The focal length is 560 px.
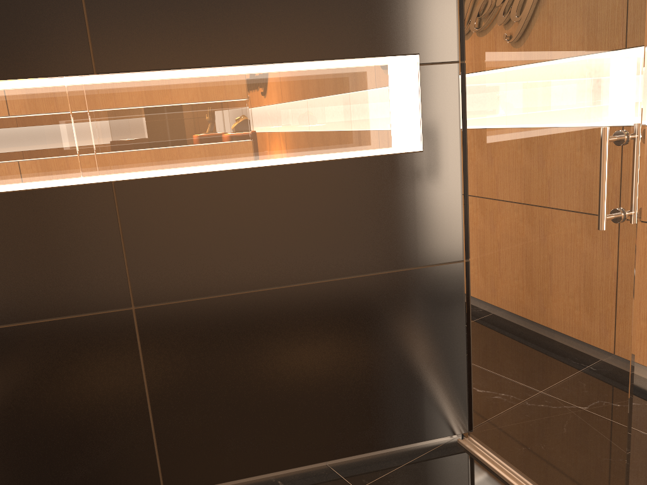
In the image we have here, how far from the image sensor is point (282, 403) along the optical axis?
2518 millimetres

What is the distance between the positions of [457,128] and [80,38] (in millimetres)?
1545

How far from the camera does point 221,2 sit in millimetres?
2132

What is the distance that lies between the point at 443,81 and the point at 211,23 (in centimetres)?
98

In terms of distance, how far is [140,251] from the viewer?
225cm

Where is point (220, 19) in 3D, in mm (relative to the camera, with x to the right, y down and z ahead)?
(-393, -852, 2144)

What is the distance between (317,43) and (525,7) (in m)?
0.78

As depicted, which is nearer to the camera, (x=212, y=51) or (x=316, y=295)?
(x=212, y=51)

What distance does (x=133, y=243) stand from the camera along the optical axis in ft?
7.34

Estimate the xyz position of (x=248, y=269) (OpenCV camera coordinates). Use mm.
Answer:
(-316, 113, 2361)

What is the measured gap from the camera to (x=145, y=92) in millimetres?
2141

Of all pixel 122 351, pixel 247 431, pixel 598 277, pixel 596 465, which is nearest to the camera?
pixel 598 277

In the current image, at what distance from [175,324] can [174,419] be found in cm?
43

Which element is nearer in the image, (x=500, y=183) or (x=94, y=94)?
(x=94, y=94)

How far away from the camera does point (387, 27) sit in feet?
7.51

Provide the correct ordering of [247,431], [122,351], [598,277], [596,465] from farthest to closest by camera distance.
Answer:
[247,431] > [122,351] > [596,465] > [598,277]

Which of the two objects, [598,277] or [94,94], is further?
[94,94]

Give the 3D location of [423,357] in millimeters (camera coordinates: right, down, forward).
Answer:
(470, 538, 2630)

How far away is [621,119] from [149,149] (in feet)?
5.44

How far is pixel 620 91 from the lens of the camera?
1.70 metres

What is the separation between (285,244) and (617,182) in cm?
126

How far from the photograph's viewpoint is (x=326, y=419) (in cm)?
258

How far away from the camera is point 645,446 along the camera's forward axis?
263 cm
